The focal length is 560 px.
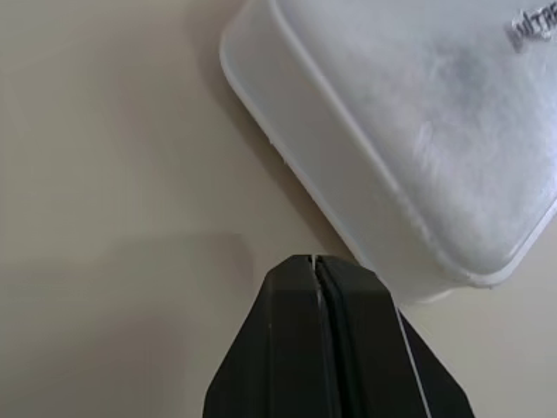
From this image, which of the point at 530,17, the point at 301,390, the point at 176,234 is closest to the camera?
the point at 301,390

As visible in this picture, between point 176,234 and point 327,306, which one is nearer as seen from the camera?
point 327,306

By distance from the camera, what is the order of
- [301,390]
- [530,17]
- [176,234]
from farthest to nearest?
1. [530,17]
2. [176,234]
3. [301,390]

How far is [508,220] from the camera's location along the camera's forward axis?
0.12 meters

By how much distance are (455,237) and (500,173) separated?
0.87 inches

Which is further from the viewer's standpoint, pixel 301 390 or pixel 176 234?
pixel 176 234

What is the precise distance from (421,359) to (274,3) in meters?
0.08

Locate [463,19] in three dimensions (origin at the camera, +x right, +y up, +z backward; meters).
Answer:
(0.046, 0.047, -0.140)

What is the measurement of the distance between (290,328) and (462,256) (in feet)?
0.19

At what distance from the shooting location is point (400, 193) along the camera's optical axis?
11.1 cm

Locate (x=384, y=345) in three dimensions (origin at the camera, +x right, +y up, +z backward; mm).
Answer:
(13, -17, -67)

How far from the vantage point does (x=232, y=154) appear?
12.8cm

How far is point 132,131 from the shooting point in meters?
0.12

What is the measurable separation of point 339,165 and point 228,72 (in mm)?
32

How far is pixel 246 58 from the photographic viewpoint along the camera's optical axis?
0.386ft

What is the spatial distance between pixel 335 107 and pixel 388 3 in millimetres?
32

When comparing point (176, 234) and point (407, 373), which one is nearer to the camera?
point (407, 373)

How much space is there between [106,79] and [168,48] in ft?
0.06

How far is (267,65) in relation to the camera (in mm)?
115

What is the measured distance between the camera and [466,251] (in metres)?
0.11

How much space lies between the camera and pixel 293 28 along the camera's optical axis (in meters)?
0.11

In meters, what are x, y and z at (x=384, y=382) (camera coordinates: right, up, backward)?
(0.012, -0.020, -0.062)

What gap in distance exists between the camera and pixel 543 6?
169mm
